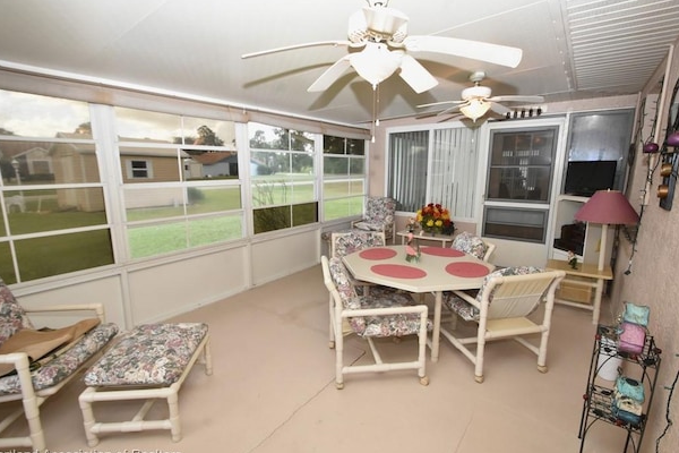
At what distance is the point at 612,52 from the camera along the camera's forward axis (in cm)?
218

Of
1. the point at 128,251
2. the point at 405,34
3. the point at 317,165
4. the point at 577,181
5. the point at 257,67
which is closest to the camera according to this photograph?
the point at 405,34

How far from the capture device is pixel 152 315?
301 centimetres

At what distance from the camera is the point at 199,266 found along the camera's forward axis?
132 inches

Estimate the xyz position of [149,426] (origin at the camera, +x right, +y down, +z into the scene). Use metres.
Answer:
(-1.03, 1.09, 1.63)

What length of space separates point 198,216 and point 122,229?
0.73 m

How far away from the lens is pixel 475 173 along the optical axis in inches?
183

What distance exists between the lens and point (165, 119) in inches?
119

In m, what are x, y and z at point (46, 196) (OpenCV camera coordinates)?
(-2.35, -0.24, 2.40)

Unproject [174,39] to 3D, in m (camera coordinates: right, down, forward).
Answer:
(-1.02, -1.16, 1.85)

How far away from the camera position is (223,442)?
167 cm

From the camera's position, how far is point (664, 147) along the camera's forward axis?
1.89 m

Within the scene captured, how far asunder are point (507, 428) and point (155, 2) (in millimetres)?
2954

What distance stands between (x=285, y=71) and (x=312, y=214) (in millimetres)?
2586

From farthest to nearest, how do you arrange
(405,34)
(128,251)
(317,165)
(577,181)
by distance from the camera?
(317,165) → (577,181) → (128,251) → (405,34)

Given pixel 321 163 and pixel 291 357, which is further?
pixel 321 163

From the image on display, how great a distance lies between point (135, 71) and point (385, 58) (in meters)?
2.12

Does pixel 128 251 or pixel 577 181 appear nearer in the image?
pixel 128 251

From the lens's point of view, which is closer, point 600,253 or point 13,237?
point 13,237

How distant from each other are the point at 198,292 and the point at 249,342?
44.5 inches

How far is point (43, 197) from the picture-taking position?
2.38 m

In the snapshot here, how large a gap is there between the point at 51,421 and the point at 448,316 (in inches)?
123

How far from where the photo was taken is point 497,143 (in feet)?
14.4
